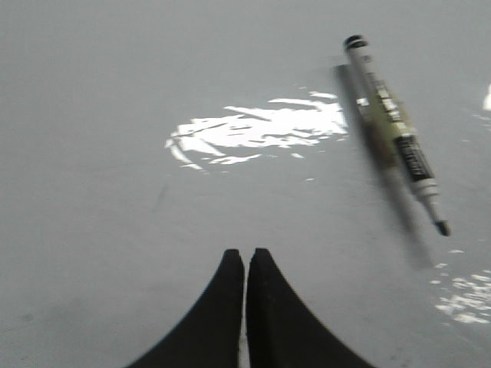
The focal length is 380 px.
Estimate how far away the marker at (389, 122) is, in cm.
24.7
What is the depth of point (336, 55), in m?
0.277
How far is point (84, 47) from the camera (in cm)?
24.8
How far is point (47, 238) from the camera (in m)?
0.198
